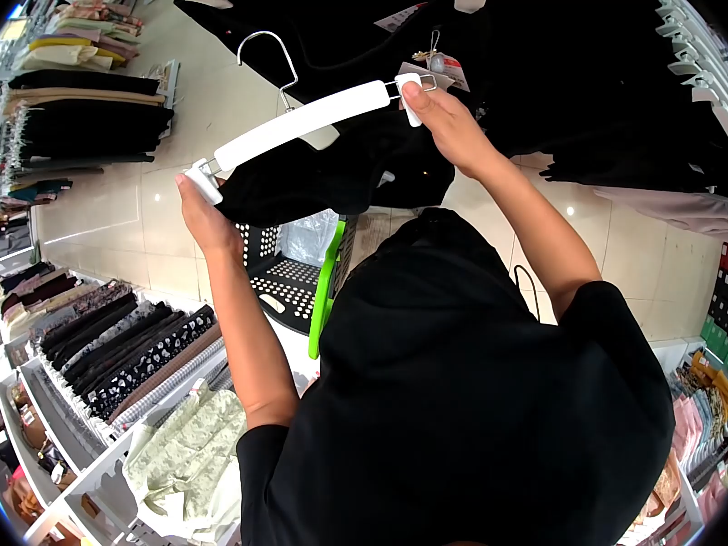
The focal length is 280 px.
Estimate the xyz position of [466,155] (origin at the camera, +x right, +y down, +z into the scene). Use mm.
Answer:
(101, -115, 247)

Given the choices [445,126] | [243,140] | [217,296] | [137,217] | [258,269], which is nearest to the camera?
[445,126]

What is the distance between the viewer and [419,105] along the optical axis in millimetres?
232

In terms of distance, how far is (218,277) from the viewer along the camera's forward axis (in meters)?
0.299

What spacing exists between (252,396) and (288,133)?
0.325 meters

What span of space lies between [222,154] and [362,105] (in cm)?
16.4

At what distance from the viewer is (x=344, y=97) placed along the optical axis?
0.244 meters

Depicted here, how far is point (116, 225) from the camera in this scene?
5.484 ft

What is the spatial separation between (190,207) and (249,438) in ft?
0.936

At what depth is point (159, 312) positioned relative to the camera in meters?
1.385

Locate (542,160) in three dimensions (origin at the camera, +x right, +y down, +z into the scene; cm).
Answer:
(77.4, -47.9, 95.8)

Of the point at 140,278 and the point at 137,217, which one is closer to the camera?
the point at 137,217

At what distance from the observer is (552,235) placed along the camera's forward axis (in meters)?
0.262

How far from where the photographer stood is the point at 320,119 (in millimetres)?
254

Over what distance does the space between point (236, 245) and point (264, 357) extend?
5.71 inches

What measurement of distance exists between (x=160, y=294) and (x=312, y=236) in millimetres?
1368

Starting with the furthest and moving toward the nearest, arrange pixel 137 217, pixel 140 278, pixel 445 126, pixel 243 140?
pixel 140 278
pixel 137 217
pixel 243 140
pixel 445 126

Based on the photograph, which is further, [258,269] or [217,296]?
[258,269]

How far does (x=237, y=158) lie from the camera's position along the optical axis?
27.0 centimetres

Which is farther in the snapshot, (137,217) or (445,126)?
(137,217)

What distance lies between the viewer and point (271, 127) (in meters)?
0.256

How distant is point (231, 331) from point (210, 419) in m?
0.788

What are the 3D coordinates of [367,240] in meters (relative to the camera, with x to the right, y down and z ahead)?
(0.017, -0.154, 1.310)
